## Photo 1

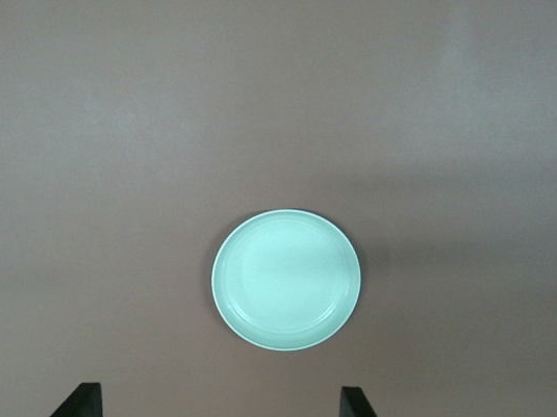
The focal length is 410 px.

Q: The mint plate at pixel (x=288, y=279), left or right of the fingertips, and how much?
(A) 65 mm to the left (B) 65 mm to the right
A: (B)
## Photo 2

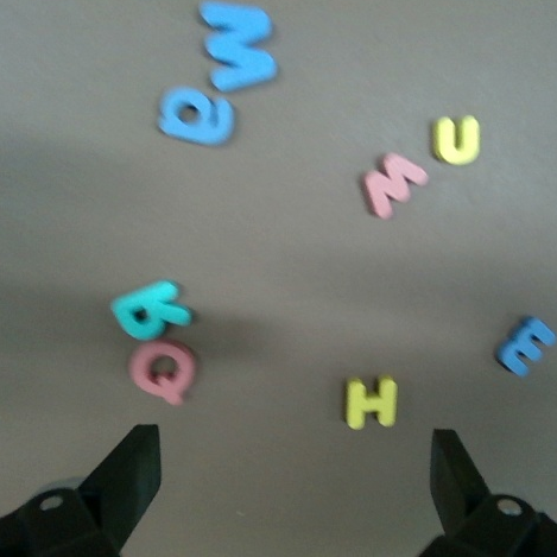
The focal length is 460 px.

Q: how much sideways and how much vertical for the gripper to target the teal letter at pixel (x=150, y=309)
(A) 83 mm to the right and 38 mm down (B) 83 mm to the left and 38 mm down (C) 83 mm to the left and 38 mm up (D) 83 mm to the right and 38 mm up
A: (C)
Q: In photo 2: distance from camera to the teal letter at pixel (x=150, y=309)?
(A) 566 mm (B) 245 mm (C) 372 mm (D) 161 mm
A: (B)
